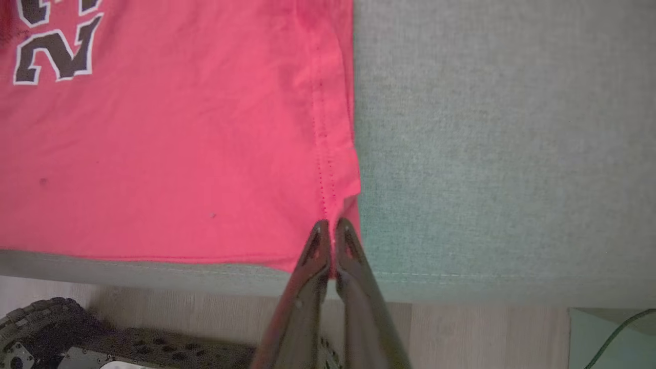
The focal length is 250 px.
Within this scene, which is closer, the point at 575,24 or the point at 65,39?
the point at 575,24

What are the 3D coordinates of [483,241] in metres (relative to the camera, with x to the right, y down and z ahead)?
(0.098, 0.023, 0.159)

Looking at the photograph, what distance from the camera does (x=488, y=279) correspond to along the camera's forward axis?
6.34 inches

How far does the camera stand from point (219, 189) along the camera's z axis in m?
0.170

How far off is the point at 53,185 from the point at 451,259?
29.8cm

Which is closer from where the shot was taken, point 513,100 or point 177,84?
point 513,100

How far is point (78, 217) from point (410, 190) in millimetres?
239

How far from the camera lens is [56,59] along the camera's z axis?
180 mm

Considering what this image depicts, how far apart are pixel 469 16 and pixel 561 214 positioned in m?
0.137

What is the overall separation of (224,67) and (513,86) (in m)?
0.187

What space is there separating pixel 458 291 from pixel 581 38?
0.596 feet

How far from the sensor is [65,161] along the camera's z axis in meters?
0.185

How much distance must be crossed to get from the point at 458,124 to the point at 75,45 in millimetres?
279

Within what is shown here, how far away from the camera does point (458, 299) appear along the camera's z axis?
0.167 meters

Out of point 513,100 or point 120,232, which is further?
point 120,232

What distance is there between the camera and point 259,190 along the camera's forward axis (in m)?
0.163

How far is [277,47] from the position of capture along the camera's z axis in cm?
16.2

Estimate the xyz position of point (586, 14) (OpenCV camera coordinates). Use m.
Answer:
(0.168, -0.125, 0.152)

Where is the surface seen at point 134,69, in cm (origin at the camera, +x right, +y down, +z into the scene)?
(-13.9, -9.7, 17.6)

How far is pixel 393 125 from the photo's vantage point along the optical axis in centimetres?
16.1

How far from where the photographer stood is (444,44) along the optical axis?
159 mm
